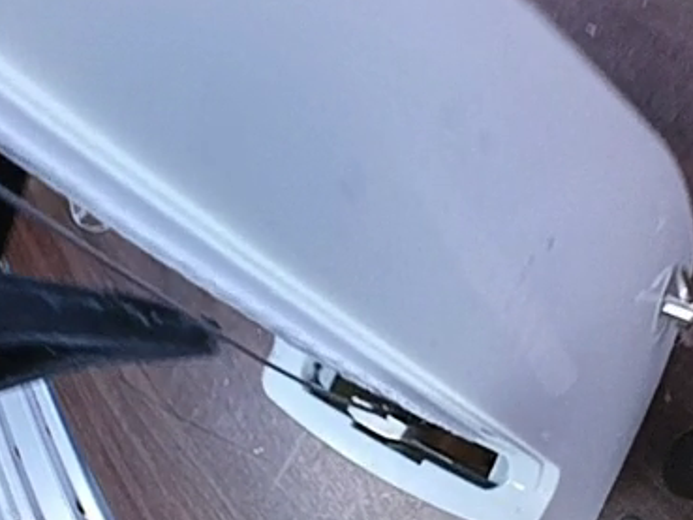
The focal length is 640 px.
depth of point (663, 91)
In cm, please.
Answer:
It's 19.5 centimetres away.
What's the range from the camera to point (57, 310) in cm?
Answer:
Depth: 10.0 centimetres.
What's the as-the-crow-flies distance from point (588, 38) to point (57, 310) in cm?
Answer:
Looks like 20.1 centimetres.
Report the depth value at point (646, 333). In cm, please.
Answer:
Approximately 14.1 centimetres.
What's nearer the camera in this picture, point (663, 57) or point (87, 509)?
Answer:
Point (663, 57) is closer.
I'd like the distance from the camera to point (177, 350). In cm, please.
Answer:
That's 11.0 centimetres.
